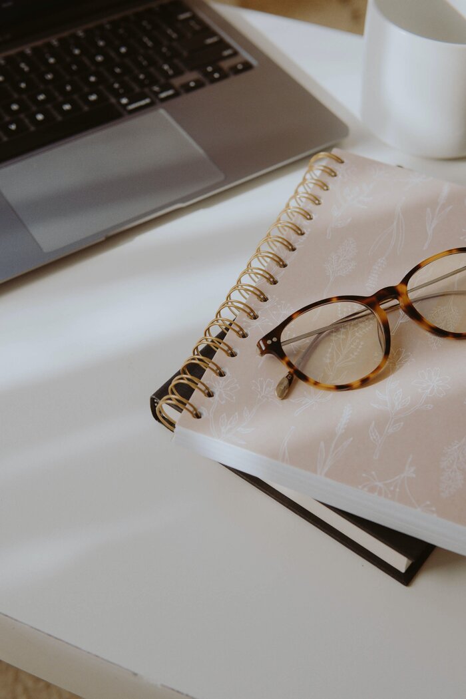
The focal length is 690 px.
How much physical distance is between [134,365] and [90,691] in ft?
0.74

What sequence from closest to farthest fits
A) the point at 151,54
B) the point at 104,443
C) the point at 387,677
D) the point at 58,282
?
the point at 387,677, the point at 104,443, the point at 58,282, the point at 151,54

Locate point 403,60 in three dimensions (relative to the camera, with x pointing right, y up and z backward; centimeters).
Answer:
(14, 24, -57)

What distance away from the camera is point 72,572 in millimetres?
431

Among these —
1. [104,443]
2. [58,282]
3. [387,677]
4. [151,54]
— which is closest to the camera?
[387,677]

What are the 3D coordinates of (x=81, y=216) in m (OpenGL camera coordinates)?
(-0.13, 0.11, -0.58)

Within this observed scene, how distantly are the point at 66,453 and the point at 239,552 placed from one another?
0.45 feet

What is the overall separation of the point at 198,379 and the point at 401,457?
0.42 feet

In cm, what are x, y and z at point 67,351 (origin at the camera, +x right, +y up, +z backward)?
(-13, 0, -53)

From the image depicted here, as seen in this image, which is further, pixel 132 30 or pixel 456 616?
pixel 132 30

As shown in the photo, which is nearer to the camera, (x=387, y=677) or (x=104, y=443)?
(x=387, y=677)

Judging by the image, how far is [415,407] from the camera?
0.41 meters

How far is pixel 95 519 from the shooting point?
1.47ft

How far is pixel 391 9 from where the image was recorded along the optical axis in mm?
628

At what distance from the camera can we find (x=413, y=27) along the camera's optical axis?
65 centimetres

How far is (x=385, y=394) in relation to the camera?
422 mm

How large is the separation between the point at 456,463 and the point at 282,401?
106mm

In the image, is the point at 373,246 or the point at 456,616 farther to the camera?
the point at 373,246

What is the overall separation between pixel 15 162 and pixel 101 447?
280 millimetres

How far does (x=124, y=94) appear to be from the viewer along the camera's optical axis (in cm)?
65

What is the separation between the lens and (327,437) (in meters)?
0.41

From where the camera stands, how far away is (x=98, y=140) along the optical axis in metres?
0.62

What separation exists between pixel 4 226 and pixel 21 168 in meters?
0.07
